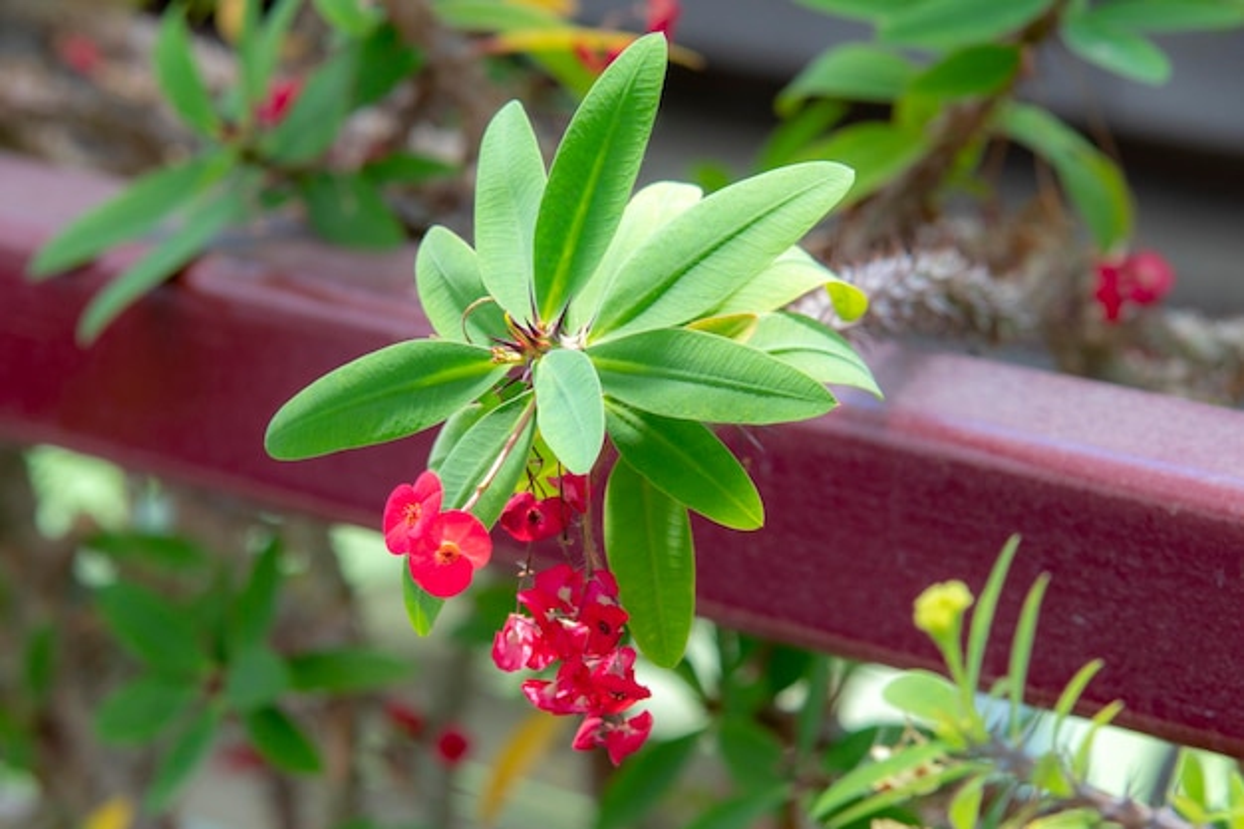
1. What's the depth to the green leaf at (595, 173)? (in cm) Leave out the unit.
55.5
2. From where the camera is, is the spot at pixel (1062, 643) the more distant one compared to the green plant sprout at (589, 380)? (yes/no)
Yes.
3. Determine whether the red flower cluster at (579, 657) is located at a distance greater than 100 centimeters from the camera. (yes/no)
No.
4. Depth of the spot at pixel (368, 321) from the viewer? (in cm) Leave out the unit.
72.7
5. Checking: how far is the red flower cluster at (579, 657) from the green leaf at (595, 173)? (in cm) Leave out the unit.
11.2
